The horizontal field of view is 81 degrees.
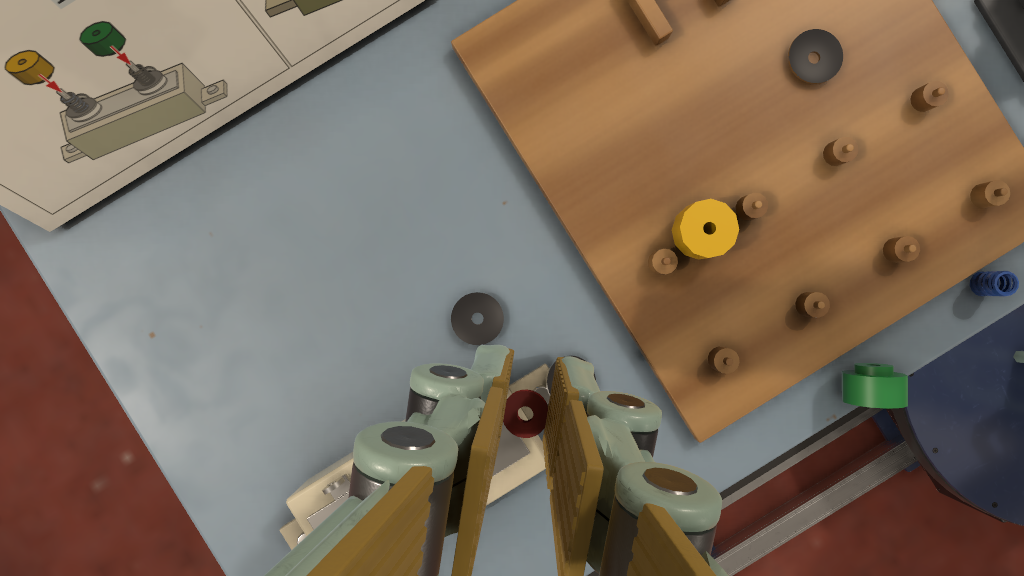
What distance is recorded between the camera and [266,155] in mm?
298

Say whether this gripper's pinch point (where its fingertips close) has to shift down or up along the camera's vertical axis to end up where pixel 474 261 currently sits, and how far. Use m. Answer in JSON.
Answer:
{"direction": "up", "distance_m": 0.055}

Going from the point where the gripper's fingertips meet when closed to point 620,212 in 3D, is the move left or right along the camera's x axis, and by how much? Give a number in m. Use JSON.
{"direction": "right", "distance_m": 0.047}

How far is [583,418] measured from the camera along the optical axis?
0.504ft

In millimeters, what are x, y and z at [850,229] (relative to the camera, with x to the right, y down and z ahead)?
(164, -28, 290)

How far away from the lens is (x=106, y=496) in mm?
1146

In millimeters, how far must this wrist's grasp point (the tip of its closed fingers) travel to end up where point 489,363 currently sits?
23

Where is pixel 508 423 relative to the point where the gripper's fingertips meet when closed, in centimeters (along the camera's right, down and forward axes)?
(-0.7, 0.7, 2.2)

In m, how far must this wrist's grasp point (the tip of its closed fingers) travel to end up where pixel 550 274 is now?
0.11

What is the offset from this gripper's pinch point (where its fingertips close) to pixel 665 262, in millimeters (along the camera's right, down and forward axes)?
(66, -54, 81)

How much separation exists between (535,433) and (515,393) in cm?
1.6

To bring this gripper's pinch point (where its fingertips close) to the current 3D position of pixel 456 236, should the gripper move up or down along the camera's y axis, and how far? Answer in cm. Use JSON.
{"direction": "up", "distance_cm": 6.8}

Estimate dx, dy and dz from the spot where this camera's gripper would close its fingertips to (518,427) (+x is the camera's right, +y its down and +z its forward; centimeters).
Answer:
(-0.3, 0.9, 2.2)

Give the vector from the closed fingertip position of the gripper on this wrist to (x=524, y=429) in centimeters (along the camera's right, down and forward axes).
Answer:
(-0.1, 0.9, 2.1)

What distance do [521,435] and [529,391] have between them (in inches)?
0.64

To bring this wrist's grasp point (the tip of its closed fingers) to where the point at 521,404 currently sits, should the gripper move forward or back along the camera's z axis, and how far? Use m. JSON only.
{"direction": "forward", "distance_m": 0.022}

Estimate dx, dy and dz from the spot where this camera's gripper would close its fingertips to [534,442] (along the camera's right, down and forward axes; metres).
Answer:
(0.005, 0.027, 0.073)

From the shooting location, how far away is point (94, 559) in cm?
114.5

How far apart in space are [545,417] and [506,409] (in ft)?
0.05

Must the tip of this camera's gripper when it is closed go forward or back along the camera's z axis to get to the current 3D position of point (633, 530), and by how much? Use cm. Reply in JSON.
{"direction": "back", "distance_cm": 8.1}
